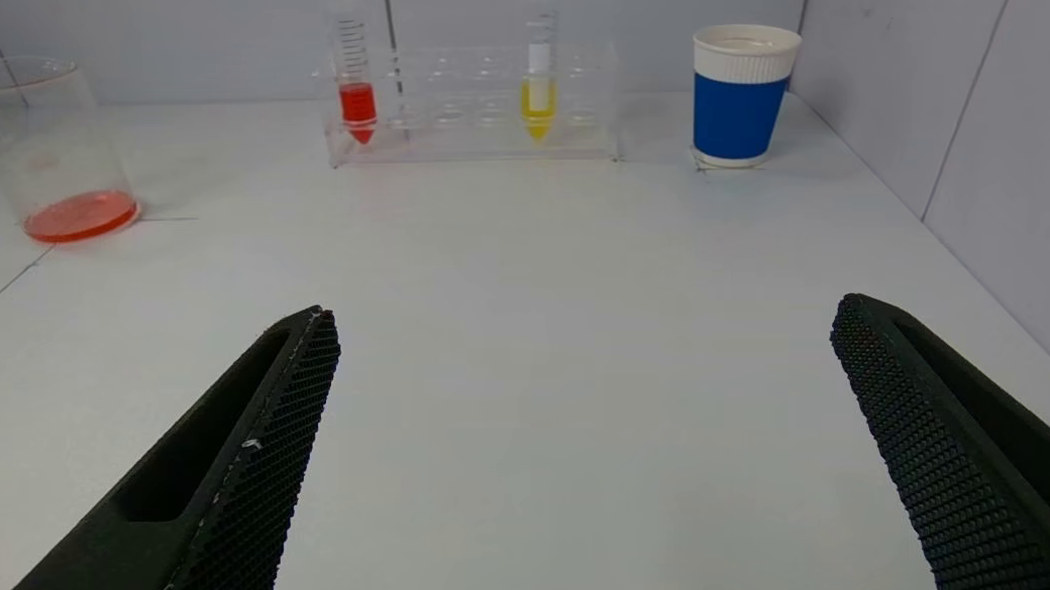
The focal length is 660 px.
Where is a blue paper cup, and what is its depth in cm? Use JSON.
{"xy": [743, 50], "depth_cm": 45.4}
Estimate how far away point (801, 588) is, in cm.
23.3
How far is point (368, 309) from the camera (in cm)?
37.7
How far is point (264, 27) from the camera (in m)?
0.636
